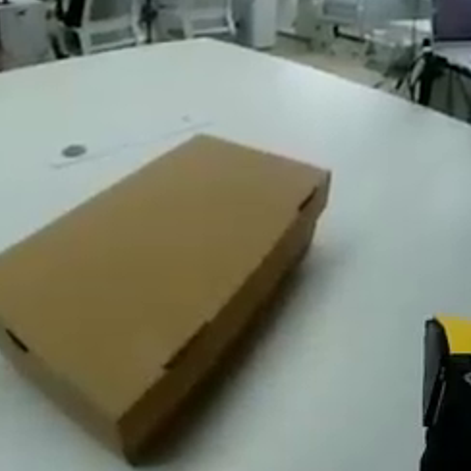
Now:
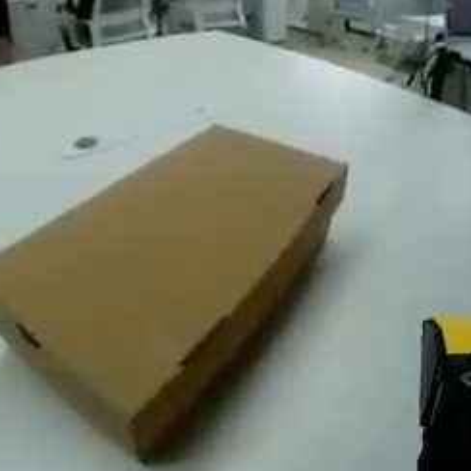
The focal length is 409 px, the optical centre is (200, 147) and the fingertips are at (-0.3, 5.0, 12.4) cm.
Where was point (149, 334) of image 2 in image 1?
[135, 340]
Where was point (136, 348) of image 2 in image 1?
[123, 353]
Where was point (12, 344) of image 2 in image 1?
[2, 349]
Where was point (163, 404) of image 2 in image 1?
[147, 407]
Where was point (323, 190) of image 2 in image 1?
[305, 196]
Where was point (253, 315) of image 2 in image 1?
[235, 321]
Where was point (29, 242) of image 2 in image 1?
[18, 250]
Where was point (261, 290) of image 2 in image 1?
[242, 296]
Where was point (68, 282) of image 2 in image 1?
[55, 289]
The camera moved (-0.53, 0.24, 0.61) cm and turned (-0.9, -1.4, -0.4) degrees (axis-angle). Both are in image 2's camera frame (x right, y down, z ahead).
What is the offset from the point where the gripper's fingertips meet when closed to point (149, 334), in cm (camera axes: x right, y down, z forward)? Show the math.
Same point in image 1: (135, 340)
Lens distortion: too large to triangulate
Depth by eye ~ 20.4 cm
Right of the camera ~ -2.8 cm
Down from the camera ~ 10.2 cm
From the fingertips = (right, down, depth) - fingertips = (-2.8, 10.2, 20.4) - (-0.3, 5.0, 12.4) = (-2.5, 5.2, 8.0) cm
Would the fingertips close on that exact spot? no
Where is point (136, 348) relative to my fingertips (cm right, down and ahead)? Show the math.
Same point in image 1: (123, 353)
Lens distortion: too large to triangulate
Depth by eye ~ 19.6 cm
Right of the camera ~ -3.4 cm
Down from the camera ~ 10.6 cm
From the fingertips = (right, down, depth) - fingertips = (-3.4, 10.6, 19.6) - (-0.3, 5.0, 12.4) = (-3.1, 5.6, 7.2) cm
Would the fingertips close on that exact spot? no
